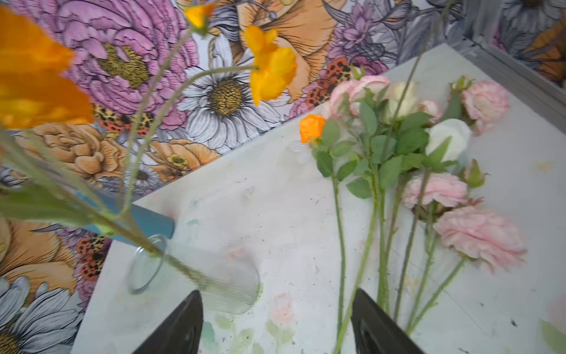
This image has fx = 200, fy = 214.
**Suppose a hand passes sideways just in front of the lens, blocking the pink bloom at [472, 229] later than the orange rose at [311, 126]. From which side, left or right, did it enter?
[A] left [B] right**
A

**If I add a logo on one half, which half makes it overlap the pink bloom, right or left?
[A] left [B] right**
B

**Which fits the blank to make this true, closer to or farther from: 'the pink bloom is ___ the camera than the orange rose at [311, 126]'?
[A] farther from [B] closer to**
B

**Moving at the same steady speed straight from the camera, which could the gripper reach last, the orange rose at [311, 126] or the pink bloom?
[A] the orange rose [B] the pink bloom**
A

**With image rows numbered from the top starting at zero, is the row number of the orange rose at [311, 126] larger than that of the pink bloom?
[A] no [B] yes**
A

